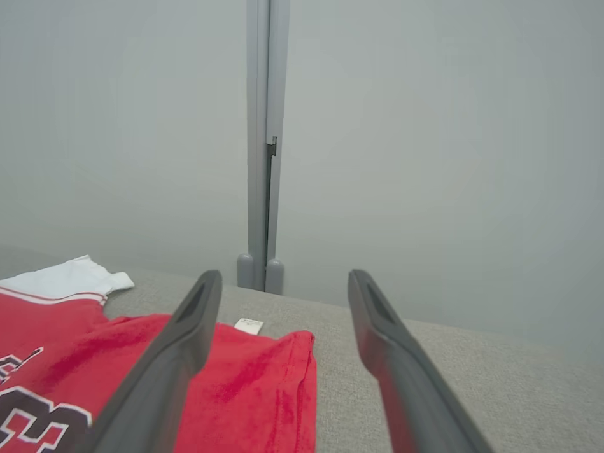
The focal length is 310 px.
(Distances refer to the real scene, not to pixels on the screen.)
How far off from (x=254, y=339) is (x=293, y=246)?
39.5 centimetres

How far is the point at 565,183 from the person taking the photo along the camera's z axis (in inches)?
21.02

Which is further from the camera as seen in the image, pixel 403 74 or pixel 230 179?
pixel 230 179

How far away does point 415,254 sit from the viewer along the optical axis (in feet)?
2.070

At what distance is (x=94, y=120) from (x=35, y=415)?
24.59 inches

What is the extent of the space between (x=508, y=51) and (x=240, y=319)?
1.739 feet

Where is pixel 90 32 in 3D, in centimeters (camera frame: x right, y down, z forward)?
(-39.3, -36.3, 57.3)

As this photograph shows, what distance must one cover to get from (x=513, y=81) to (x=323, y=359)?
1.621 feet

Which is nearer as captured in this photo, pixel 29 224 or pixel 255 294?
pixel 255 294

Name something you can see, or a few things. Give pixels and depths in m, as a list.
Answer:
- garment (63, 371): 0.217 m

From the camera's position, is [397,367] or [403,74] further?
[403,74]

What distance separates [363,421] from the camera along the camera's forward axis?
0.233 m

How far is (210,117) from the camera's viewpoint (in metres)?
0.599

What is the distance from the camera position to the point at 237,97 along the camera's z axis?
578 millimetres

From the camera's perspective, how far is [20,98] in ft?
2.126

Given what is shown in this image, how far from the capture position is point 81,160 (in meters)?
0.683

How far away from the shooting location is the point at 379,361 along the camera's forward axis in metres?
0.078

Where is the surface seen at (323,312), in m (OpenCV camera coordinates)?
(0.024, 0.102, 0.367)
